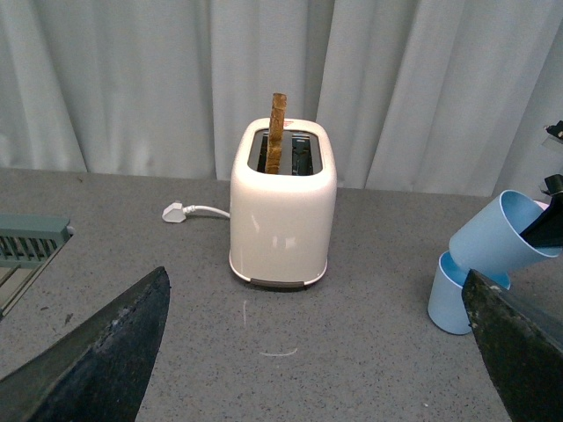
Between the point at x=303, y=318 and the point at x=119, y=81, the object deeper in the scene is the point at x=119, y=81.
Between the point at x=55, y=36 and the point at x=341, y=319, the object deeper in the scene is the point at x=55, y=36.
Between the point at x=120, y=158 and the point at x=362, y=288, the object deeper in the scene is the point at x=120, y=158.
